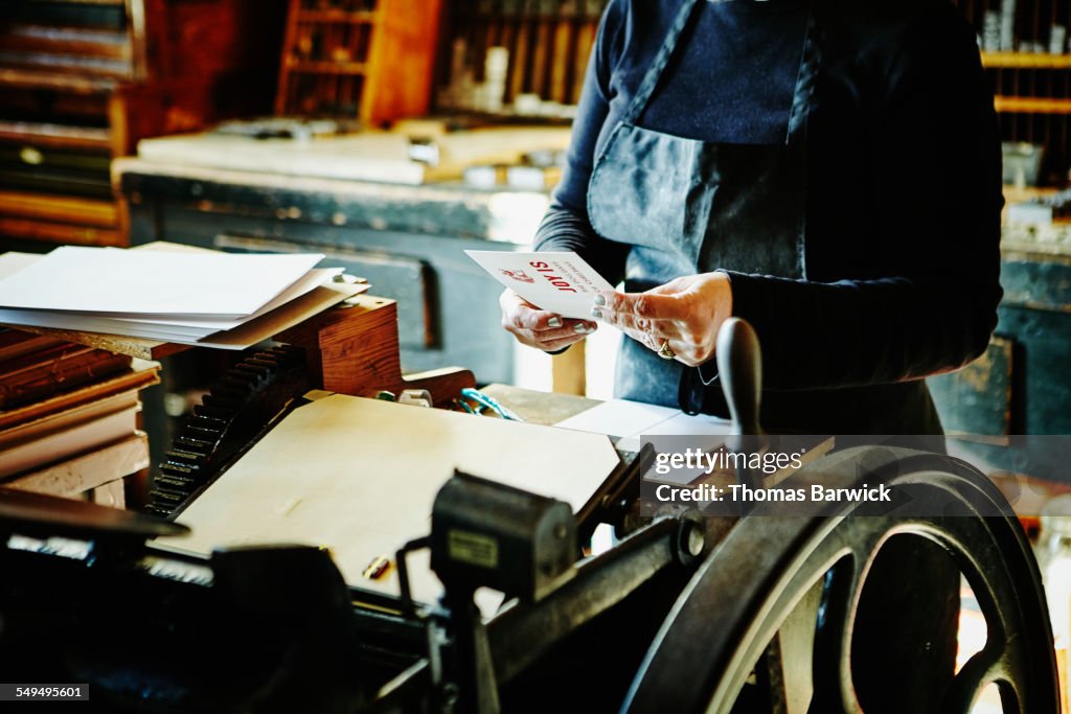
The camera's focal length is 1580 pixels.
Prompt: Not the pixel distance, the real one: how far is the apron strap at (x=804, y=84) from the printed card at (x=546, y=279)?
A. 174cm
B. 42cm
C. 20cm
D. 85cm
Response: B

Prompt: Can you tell how far the printed card is from the camera?
A. 169cm
B. 313cm
C. 579cm
Response: A

Prompt: what is distance between point (x=350, y=300) and point (x=855, y=13)
A. 144cm
B. 68cm
Response: B

Prompt: Tell me if point (x=855, y=13) is beyond 400cm from the camera.
A. No
B. Yes
Response: A

